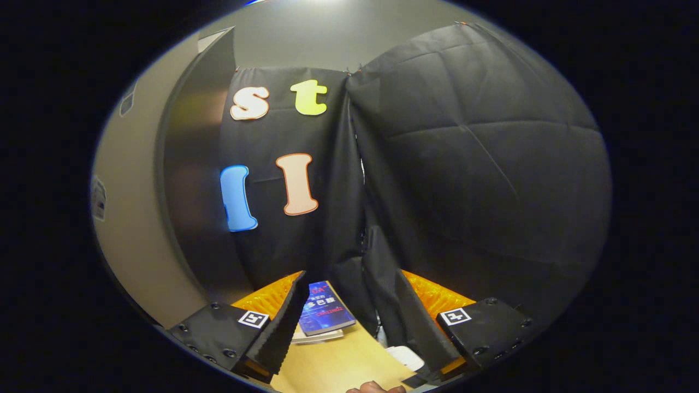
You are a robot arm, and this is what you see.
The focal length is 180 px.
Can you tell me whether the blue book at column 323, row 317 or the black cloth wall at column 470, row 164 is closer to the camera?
the black cloth wall
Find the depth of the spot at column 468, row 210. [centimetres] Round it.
about 37 centimetres
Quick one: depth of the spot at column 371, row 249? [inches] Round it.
about 29 inches
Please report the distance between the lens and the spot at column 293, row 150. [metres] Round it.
about 0.68 metres
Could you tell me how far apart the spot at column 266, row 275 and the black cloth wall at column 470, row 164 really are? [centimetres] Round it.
about 87 centimetres
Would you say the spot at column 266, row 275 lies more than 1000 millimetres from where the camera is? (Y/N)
N
